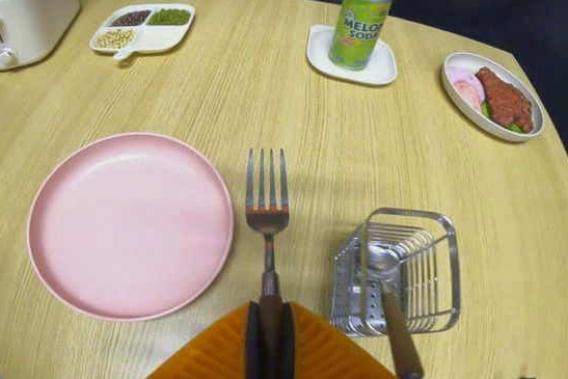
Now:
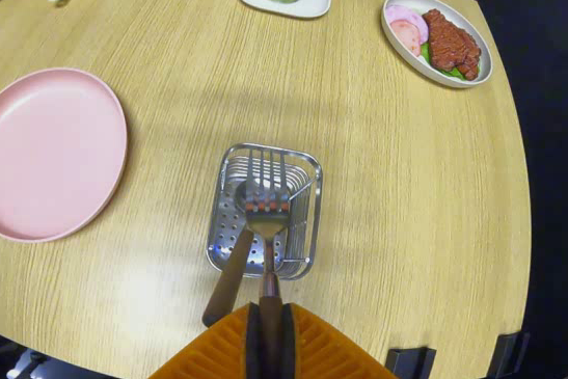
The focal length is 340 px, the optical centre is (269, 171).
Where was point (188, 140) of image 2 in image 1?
[289, 212]
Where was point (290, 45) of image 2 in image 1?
[369, 112]
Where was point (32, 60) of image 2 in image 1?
[102, 123]
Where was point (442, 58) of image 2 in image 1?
[502, 115]
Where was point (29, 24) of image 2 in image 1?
[92, 84]
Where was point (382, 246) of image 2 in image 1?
[483, 298]
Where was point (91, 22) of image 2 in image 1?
[163, 86]
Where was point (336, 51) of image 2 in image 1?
[411, 116]
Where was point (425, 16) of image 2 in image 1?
[478, 75]
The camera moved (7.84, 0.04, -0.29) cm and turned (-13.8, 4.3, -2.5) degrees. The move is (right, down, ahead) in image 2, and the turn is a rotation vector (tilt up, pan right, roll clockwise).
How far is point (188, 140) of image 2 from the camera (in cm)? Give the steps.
Match in image 1: (289, 212)
Lens distortion: too large to triangulate
Depth by eye: about 33.9 cm
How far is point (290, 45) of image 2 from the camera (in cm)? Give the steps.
Match in image 1: (369, 112)
Lens distortion: too large to triangulate
Depth by eye: about 40.1 cm
